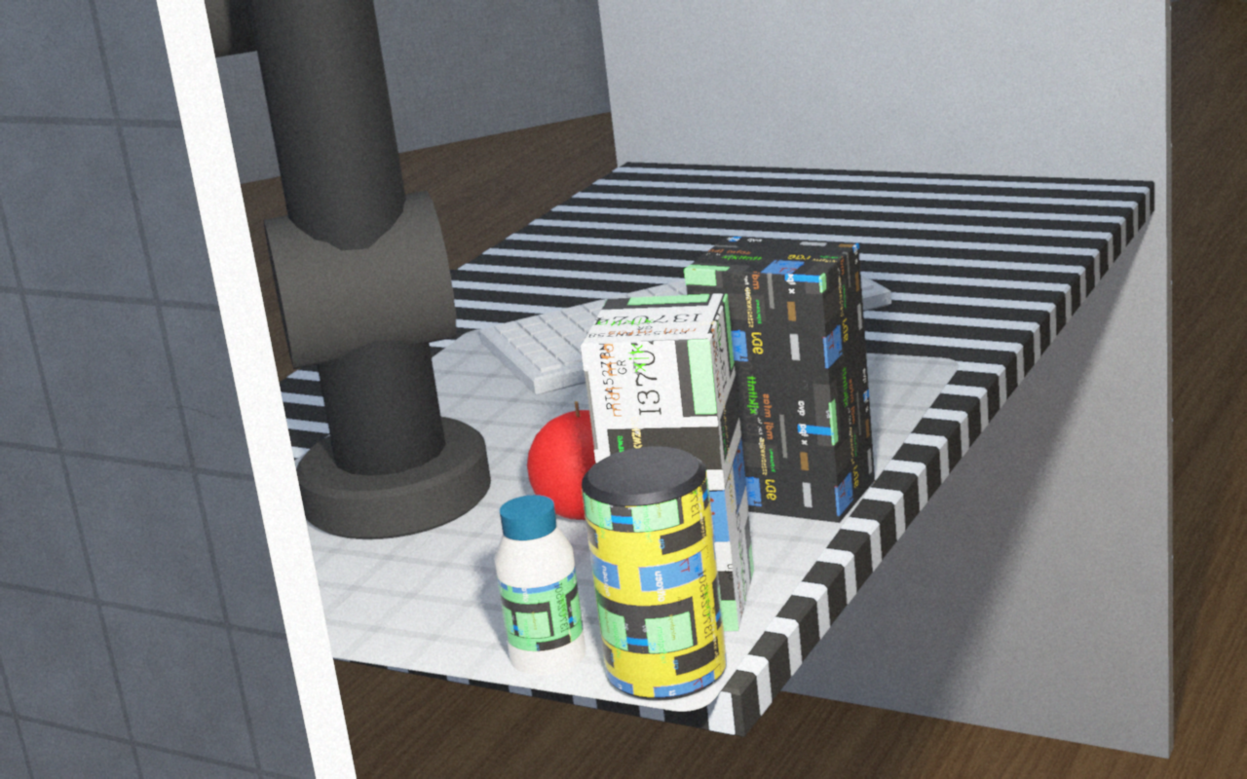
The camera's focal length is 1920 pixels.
<question>Need depth of the box at (796, 370) from the camera. In centimeters, please.</question>
<answer>115.8 centimeters</answer>
<question>Need depth of point (870, 349) from the camera. In centimeters, please.</question>
<answer>144.6 centimeters</answer>
<question>Need depth of the bottle at (538, 588) from the camera. In centimeters, please.</question>
<answer>103.9 centimeters</answer>
<question>Need depth of the can at (655, 572) from the camera. In centimeters, please.</question>
<answer>98.7 centimeters</answer>
<question>Need depth of point (874, 502) from the camera. In centimeters, please.</question>
<answer>120.9 centimeters</answer>
<question>Need depth of point (852, 324) from the camera. In centimeters, please.</question>
<answer>117.7 centimeters</answer>
